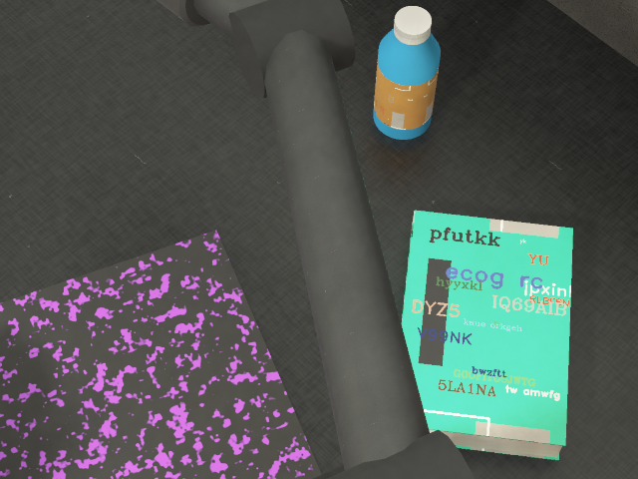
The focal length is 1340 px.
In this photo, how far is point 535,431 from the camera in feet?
3.310

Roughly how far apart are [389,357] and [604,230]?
1.639 feet

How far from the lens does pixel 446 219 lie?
1.102 m

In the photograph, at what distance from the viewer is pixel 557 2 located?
1.252 m

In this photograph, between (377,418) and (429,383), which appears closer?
(377,418)

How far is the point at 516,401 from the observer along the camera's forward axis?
1.021 m

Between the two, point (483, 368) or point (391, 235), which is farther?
point (391, 235)

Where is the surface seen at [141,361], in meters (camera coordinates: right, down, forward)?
(-0.141, 0.097, 1.066)

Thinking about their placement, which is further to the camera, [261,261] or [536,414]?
[261,261]

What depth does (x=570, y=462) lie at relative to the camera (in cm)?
103.0

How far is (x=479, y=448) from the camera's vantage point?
40.68 inches

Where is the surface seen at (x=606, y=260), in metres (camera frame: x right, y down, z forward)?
(0.240, 0.018, 1.120)

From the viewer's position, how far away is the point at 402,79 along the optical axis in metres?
1.106

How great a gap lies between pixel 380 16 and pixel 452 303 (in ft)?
1.058

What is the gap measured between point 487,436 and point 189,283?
0.275 m

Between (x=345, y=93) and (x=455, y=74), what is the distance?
102mm

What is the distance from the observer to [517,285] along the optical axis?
1.072 meters

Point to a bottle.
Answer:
(407, 76)
